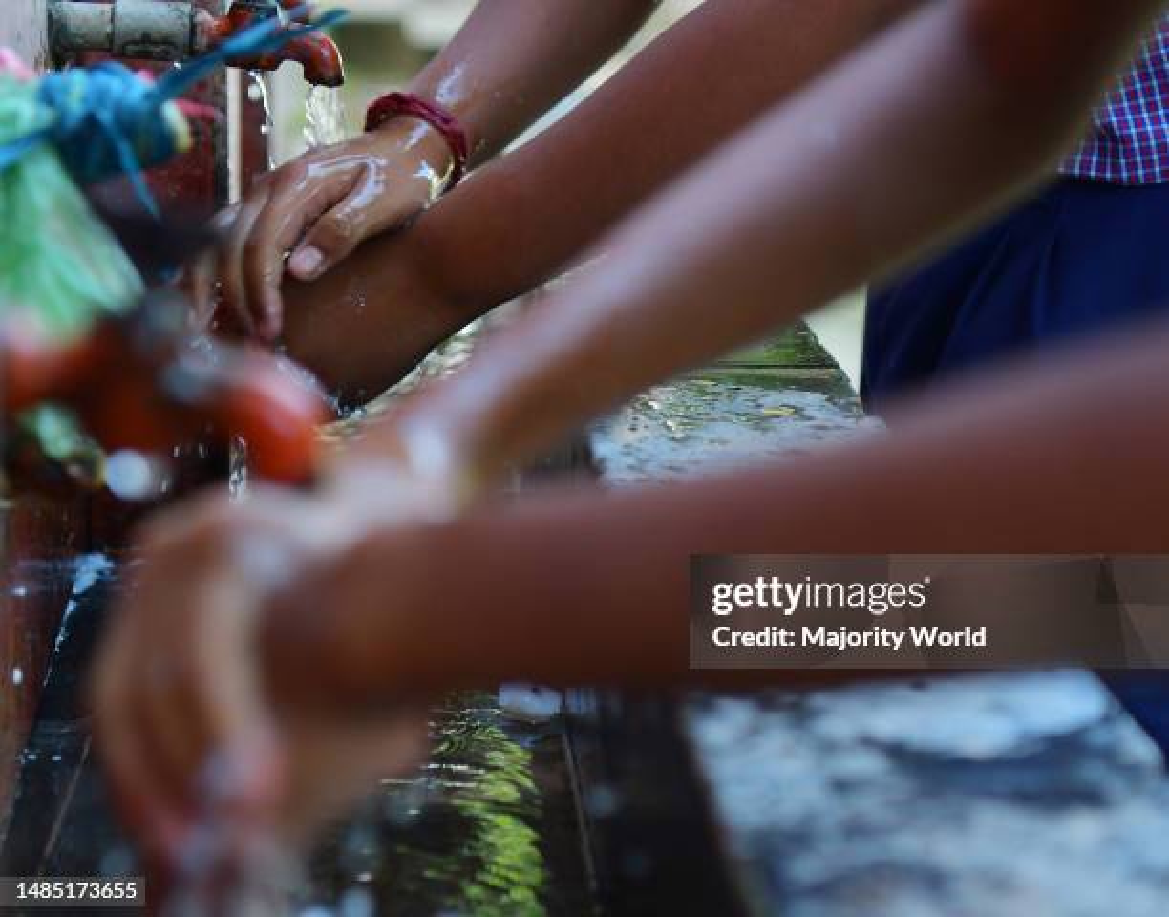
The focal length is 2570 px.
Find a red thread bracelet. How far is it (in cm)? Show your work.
Position in the image: (428, 117)
Edges: (377, 98), (468, 153)
Apparent size = √((468 − 377)² + (153 − 98)²) = 106 px
Actual size ≈ 5.0 cm
Distance from the camera = focal length × actual size ÷ apparent size = 2570 × 5.0 ÷ 106 = 121.2 cm
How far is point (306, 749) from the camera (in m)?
0.647
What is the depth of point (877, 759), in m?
1.034
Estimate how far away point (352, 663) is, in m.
0.642
